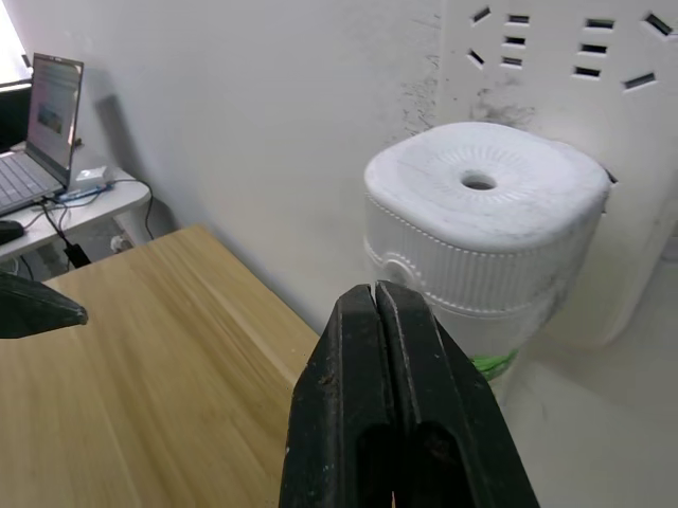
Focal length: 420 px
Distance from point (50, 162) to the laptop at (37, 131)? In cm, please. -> 8.8 centimeters
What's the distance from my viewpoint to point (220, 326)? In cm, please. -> 45.9 centimeters
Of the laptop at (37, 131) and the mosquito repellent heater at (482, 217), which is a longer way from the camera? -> The laptop
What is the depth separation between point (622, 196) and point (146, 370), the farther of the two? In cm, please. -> 29.1 centimeters
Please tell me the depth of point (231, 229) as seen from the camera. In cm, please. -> 54.2 centimeters
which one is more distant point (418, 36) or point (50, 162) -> Point (50, 162)
